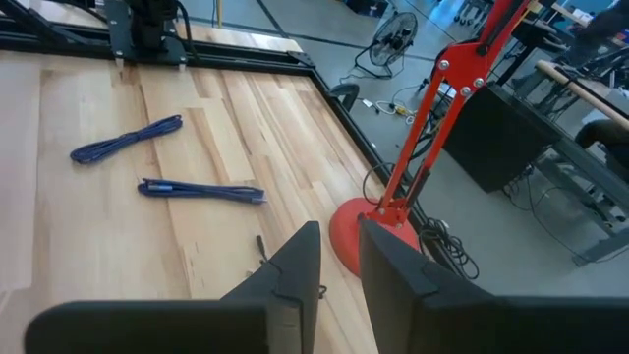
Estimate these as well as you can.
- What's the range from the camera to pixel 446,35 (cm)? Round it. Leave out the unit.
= 509
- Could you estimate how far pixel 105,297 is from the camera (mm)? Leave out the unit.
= 327
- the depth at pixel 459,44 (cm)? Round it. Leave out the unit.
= 30
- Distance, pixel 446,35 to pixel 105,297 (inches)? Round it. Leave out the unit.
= 230
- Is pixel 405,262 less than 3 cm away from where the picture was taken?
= no
